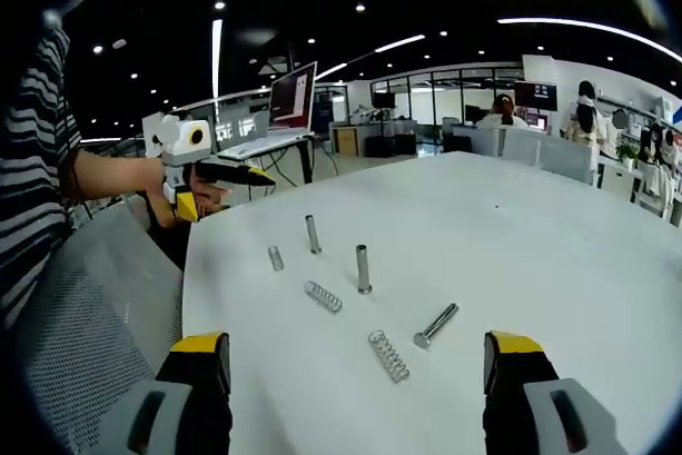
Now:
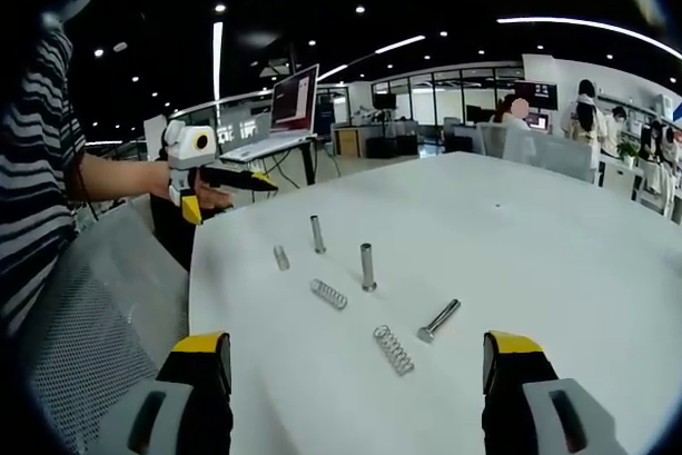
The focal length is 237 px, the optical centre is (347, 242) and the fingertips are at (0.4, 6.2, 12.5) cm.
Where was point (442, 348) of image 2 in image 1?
[439, 354]
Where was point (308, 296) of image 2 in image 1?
[303, 298]
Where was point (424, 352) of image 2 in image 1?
[420, 358]
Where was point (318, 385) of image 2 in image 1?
[313, 388]
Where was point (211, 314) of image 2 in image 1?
[206, 315]
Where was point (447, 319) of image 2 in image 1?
[444, 324]
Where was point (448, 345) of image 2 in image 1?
[446, 350]
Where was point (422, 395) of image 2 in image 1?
[419, 401]
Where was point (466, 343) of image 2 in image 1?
[464, 347]
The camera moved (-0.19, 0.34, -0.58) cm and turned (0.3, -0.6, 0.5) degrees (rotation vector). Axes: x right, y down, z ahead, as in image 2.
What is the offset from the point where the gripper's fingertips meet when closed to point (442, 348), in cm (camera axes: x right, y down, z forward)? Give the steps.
In image 1: (439, 354)
Lens distortion: too large to triangulate
Depth by eye ≈ 19.2 cm
Right of the camera ≈ 8.8 cm
Down from the camera ≈ 10.0 cm
From the fingertips = (right, down, depth) − fingertips = (8.8, 10.0, 19.2) − (0.4, 6.2, 12.5) = (8.4, 3.8, 6.7) cm
Is that point where the fingertips would close? no
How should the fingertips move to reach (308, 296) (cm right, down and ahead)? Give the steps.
In image 1: (303, 298)
Lens distortion: small
Corrected for the turn = (303, 298) rotated by (-0.3, 0.6, -0.5) degrees = (306, 300)
Disparity in y = 300 − 296 = 4 px, too small to triangulate
Depth by eye ≈ 28.6 cm
Right of the camera ≈ -4.8 cm
Down from the camera ≈ 6.8 cm
From the fingertips = (right, down, depth) − fingertips = (-4.8, 6.8, 28.6) − (0.4, 6.2, 12.5) = (-5.2, 0.6, 16.1) cm
Is that point where the fingertips would close? no
